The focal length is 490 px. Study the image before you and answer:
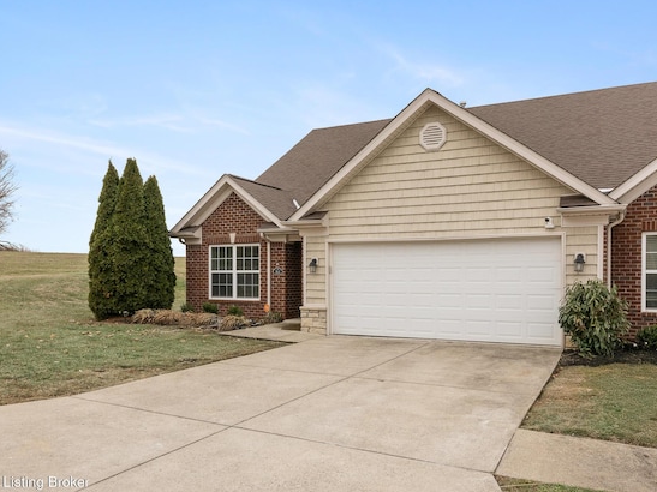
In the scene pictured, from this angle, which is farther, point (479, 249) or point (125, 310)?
point (125, 310)

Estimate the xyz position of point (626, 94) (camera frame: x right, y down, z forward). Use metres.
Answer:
(8.67, -4.42, 14.20)

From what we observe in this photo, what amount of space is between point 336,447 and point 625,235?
27.0 ft

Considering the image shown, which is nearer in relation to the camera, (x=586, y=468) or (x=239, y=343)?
(x=586, y=468)

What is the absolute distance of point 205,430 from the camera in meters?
5.22

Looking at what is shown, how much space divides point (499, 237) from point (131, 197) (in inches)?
428

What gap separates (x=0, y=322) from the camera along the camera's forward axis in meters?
14.2

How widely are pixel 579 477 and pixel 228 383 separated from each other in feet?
16.0

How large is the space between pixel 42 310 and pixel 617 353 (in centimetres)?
1798

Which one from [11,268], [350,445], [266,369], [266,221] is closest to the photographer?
[350,445]

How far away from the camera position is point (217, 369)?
8.41 meters

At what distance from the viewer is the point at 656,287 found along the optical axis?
9.74 meters

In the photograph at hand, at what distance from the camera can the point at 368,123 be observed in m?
19.4

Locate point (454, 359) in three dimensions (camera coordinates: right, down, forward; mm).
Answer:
(2322, 2089, 9011)

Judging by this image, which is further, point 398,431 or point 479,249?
point 479,249

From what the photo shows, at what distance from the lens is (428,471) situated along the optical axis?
4.12 metres

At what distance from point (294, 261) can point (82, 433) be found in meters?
9.98

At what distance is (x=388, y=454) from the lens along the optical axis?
452cm

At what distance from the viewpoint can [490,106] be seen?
16357 mm

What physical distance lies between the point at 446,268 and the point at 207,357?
5502 mm

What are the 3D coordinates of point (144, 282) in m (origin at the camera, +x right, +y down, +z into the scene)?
(-5.62, 1.12, 15.21)

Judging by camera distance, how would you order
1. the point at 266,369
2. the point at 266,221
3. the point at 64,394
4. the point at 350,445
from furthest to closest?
the point at 266,221
the point at 266,369
the point at 64,394
the point at 350,445

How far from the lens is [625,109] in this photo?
13.4 metres
